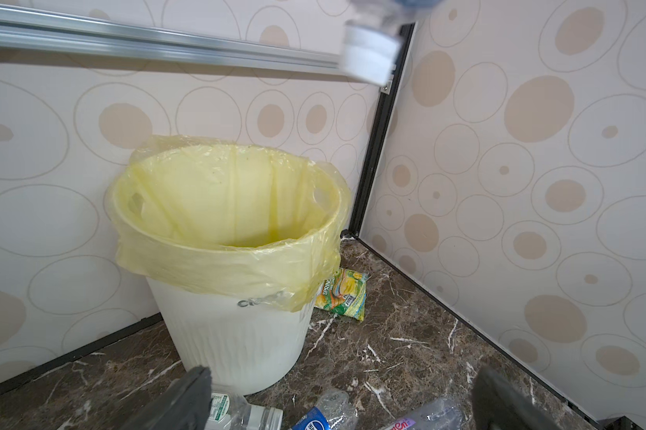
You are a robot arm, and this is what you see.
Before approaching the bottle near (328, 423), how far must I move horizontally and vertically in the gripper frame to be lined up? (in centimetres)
left by 1.6 centimetres, then down by 29.0 centimetres
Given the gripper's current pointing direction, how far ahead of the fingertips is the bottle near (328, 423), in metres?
0.149 metres
